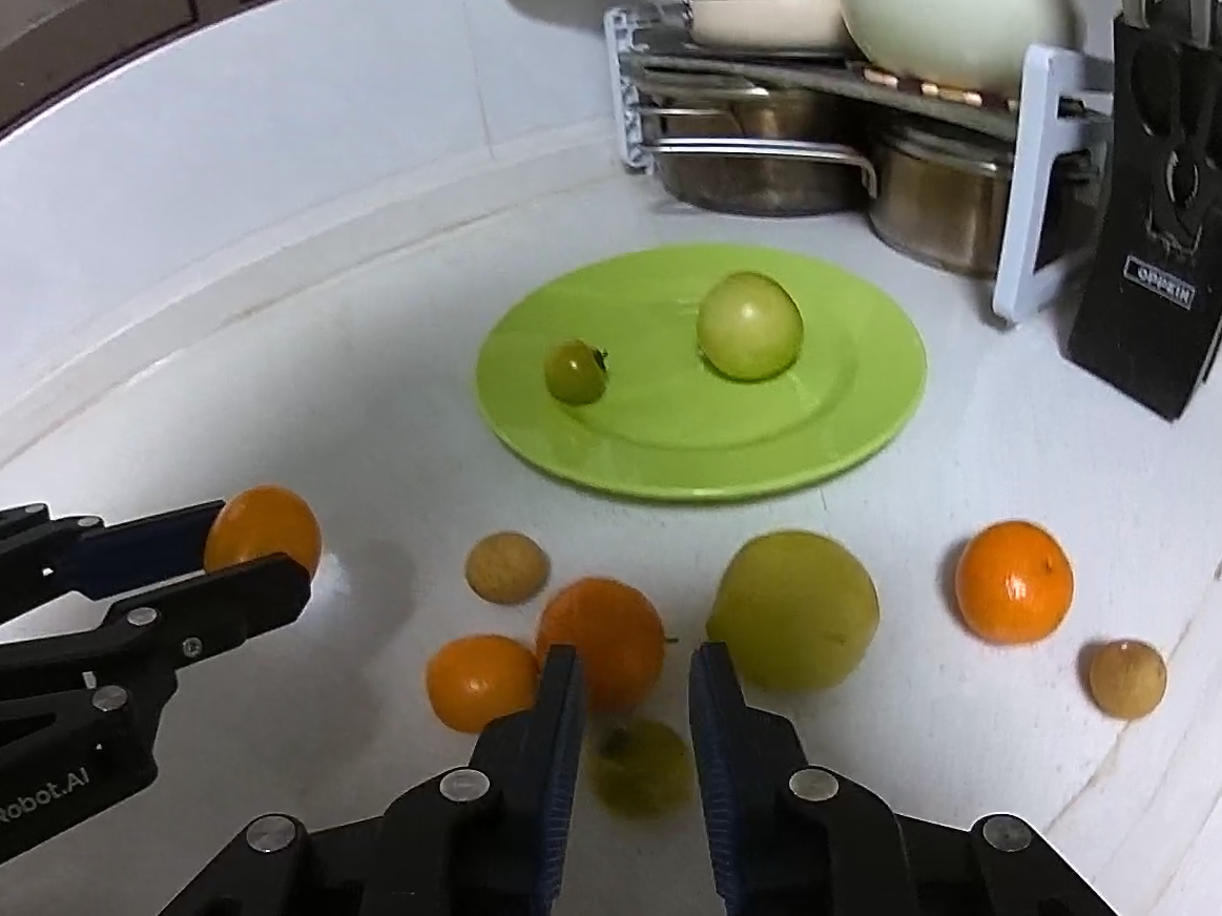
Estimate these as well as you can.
Which of the small green tomato @ (x=577, y=371) or the pale green pear-like fruit @ (x=794, y=611) would a right-to-left scan of the image pass over second?
=> the small green tomato
Is the claim 'the pale green pear-like fruit @ (x=794, y=611) is nearer the camera than the small green tomato @ (x=577, y=371)' false?
=> no
If a sonar at the camera pinged, whose echo would come back last, the small green tomato @ (x=577, y=371) or the small green fruit @ (x=639, y=764)?
=> the small green tomato
With x increasing toward the image's left edge, which of the small green tomato @ (x=577, y=371) or the pale green pear-like fruit @ (x=794, y=611) has the smaller x?
=> the pale green pear-like fruit
To tow the mandarin @ (x=1016, y=582) toward the nearer side edge of the picture, do you pull it left?
=> no
Which border of the frame, left or right, lies nearest the mandarin @ (x=1016, y=582)?
=> right
